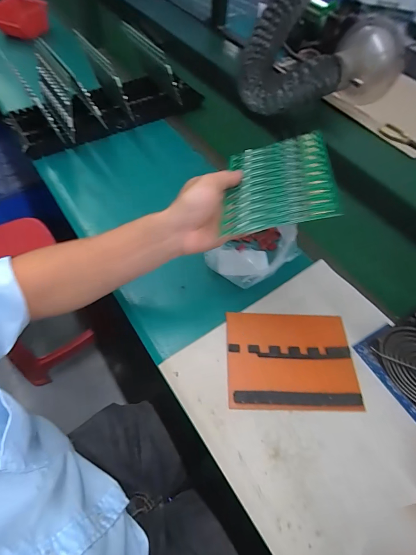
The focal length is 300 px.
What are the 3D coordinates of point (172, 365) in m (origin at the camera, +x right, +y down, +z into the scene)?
(-0.046, 0.116, 0.401)

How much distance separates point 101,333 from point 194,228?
0.96 meters

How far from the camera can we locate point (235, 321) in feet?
1.44

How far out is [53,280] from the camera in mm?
370

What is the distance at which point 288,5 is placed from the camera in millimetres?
678

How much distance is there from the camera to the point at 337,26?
87.8 centimetres

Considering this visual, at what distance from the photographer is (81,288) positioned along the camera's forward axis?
372mm

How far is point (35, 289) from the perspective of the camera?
1.222ft

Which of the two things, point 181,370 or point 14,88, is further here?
point 14,88

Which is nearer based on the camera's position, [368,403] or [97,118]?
[368,403]

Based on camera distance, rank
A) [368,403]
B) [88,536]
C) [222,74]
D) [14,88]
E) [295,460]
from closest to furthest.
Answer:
1. [88,536]
2. [295,460]
3. [368,403]
4. [14,88]
5. [222,74]

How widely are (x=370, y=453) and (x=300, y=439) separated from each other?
0.08 m

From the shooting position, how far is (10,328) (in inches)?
13.62

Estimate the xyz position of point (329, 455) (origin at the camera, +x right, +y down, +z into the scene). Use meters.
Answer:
(0.143, 0.209, 0.358)

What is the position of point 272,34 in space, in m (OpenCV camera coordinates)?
(0.150, -0.567, 0.711)

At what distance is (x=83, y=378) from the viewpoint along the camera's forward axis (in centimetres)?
113.6

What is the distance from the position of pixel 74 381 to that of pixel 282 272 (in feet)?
3.19

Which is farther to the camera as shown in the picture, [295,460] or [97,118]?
[97,118]

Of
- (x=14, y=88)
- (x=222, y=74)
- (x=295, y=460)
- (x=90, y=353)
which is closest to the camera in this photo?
(x=295, y=460)

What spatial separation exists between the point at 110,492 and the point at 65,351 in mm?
717

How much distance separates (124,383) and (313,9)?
132.6 cm

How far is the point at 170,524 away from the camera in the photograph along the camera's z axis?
1.537 ft

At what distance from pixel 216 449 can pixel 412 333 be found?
0.864 ft
